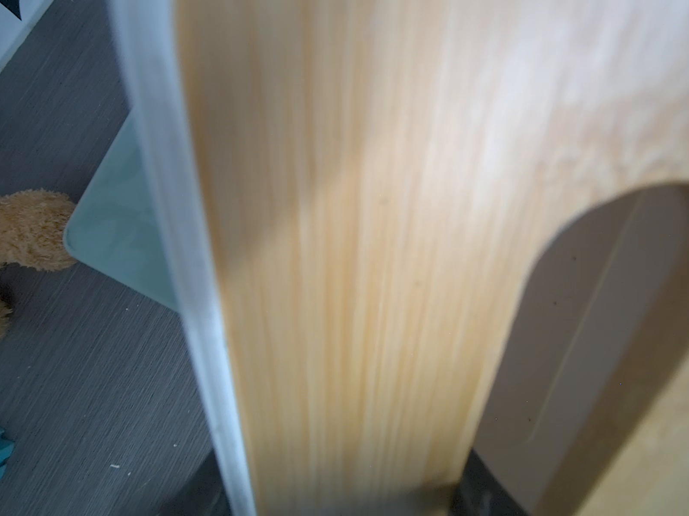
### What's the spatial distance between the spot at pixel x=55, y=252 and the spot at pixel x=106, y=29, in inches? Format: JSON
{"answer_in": 11.7}

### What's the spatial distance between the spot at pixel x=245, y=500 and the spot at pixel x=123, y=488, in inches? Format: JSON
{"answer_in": 15.6}

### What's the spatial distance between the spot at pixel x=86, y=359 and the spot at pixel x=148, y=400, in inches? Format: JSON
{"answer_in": 3.3}

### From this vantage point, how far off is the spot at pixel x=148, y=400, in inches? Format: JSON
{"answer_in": 13.1}

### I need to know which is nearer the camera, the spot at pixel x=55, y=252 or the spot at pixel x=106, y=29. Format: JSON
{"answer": "spot at pixel x=55, y=252"}

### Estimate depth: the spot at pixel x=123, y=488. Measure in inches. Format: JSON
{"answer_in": 12.7}

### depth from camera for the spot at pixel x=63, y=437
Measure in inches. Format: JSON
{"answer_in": 12.7}

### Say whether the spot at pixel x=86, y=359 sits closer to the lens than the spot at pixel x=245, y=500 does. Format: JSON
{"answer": false}

